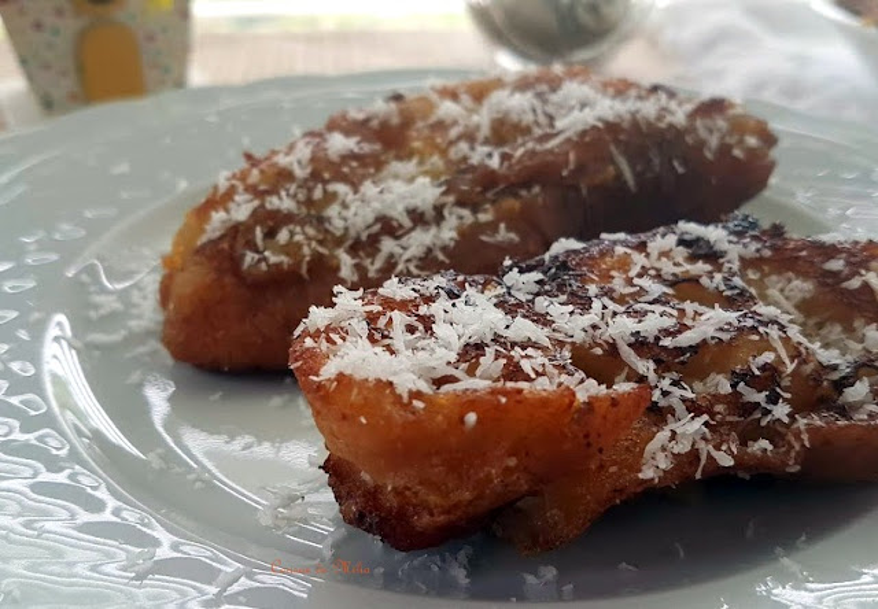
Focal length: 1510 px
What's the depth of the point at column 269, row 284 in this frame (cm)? 25.7 cm
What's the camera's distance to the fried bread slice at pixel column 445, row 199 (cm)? 26.3 cm
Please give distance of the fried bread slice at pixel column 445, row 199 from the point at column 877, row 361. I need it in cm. 8.1 cm
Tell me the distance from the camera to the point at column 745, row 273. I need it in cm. 23.5 cm
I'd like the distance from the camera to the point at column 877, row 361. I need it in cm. 22.0 cm
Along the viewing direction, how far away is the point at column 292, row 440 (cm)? 24.3 cm
